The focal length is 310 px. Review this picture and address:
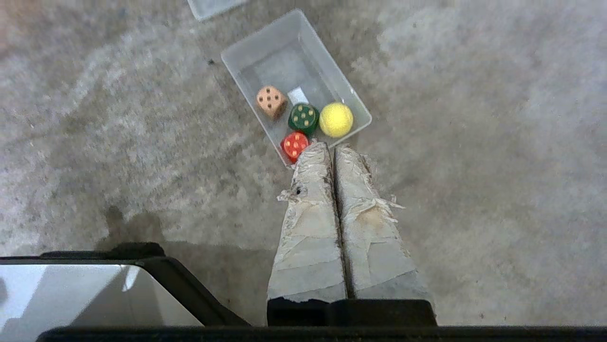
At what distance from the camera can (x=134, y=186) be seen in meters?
0.639

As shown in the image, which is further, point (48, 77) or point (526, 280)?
point (48, 77)

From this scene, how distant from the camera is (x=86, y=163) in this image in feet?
2.139

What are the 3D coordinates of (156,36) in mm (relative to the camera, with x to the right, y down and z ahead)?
(-330, -307, 681)

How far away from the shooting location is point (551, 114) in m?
0.620

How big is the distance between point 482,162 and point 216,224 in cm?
55.4

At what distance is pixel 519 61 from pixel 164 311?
0.784 meters

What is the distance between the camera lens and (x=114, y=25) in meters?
0.690

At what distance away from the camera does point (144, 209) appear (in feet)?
2.075

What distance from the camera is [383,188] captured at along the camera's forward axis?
615 millimetres

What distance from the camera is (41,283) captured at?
37.0cm

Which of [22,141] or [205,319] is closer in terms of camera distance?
[205,319]

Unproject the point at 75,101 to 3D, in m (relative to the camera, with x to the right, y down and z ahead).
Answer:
(-0.505, -0.159, 0.671)

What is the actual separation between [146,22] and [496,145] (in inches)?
31.59

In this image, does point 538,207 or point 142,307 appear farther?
point 538,207

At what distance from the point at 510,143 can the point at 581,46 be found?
0.861 feet

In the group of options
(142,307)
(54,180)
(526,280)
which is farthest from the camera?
(54,180)

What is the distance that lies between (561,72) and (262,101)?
62.4 centimetres

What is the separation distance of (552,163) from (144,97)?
0.863m

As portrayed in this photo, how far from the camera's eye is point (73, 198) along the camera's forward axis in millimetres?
643

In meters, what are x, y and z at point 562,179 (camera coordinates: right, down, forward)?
(0.520, 0.012, 0.606)

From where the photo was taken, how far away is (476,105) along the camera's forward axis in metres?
0.626

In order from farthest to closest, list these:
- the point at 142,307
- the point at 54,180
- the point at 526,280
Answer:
the point at 54,180
the point at 526,280
the point at 142,307
